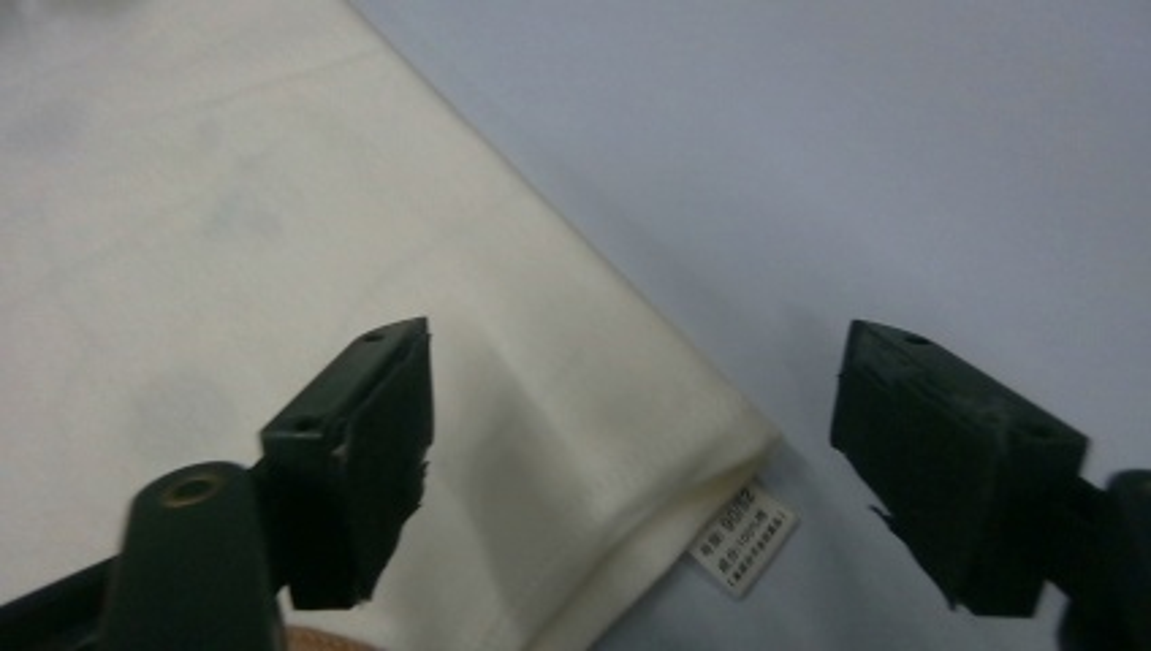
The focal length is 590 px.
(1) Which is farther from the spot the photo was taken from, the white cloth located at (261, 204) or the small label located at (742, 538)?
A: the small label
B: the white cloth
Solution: B: the white cloth
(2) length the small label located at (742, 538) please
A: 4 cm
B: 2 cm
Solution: B: 2 cm
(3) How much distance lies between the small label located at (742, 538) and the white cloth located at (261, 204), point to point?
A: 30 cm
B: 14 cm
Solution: B: 14 cm
